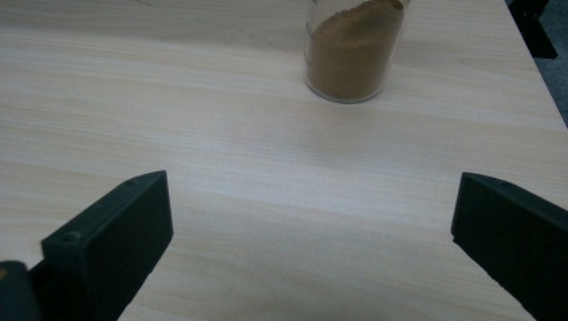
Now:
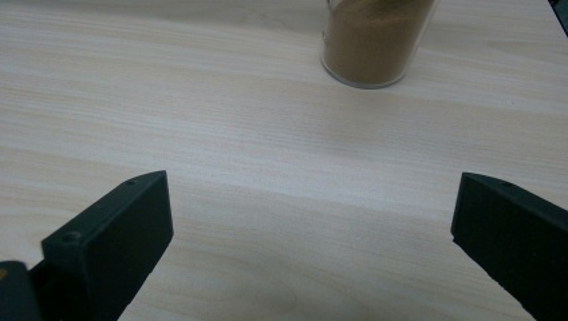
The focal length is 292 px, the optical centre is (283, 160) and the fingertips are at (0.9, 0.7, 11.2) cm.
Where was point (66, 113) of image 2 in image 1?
[66, 129]
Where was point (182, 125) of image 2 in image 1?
[174, 139]
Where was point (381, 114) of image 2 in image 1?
[358, 127]
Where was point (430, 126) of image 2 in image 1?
[403, 137]
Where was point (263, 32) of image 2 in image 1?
[250, 52]
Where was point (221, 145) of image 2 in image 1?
[210, 157]
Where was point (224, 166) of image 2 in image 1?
[213, 177]
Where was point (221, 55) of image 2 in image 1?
[212, 74]
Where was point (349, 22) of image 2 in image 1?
[326, 45]
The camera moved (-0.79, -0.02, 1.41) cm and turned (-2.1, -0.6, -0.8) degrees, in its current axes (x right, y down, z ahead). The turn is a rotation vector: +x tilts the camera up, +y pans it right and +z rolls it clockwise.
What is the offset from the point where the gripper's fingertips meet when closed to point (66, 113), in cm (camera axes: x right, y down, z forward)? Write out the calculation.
In image 1: (66, 129)
Lens distortion: small
With the camera's turn undone = (66, 129) rotated by (2.1, 0.6, 0.8) degrees = (70, 115)
Disparity in x = 70 - 66 = 4 px, too small to triangulate
Depth by eye ≈ 18.5 cm
Right of the camera ≈ -13.9 cm
Down from the camera ≈ -3.0 cm
From the fingertips = (right, down, depth) - fingertips = (-13.9, -3.0, 18.5) - (0.9, 0.7, 11.2) = (-14.8, -3.7, 7.3) cm
Would the fingertips close on that exact spot? no
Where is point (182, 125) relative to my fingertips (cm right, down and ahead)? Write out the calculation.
In image 1: (174, 139)
Lens distortion: small
With the camera's turn undone = (174, 139) rotated by (2.1, 0.6, 0.8) degrees = (177, 127)
Disparity in x = 177 - 182 = -5 px, too small to triangulate
Depth by eye ≈ 17.9 cm
Right of the camera = (x - centre x) * depth / focal length = (182 - 283) * 17.9 / 292 = -6.2 cm
Down from the camera = (y - centre y) * depth / focal length = (125 - 160) * 17.9 / 292 = -2.1 cm
From the fingertips = (right, down, depth) - fingertips = (-6.2, -2.1, 17.9) - (0.9, 0.7, 11.2) = (-7.1, -2.8, 6.7) cm
Would the fingertips close on that exact spot? no
